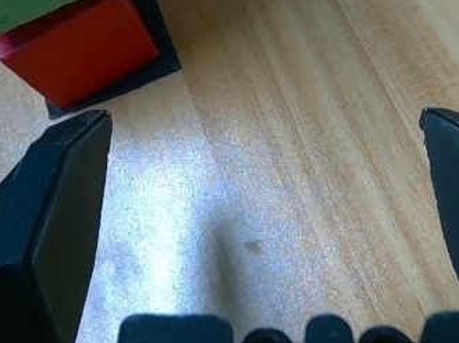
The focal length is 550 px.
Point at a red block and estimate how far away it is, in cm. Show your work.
Pixel: (78, 43)
Endpoints: (19, 77), (142, 20)
Size in the image = √((142 − 19)² + (77 − 20)²) = 136 px
True size ≈ 4.1 cm
Distance = focal length × true size ÷ size in the image = 550 × 4.1 ÷ 136 = 16.6 cm
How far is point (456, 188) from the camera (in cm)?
10.6
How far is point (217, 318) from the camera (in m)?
0.06
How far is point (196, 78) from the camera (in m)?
0.18
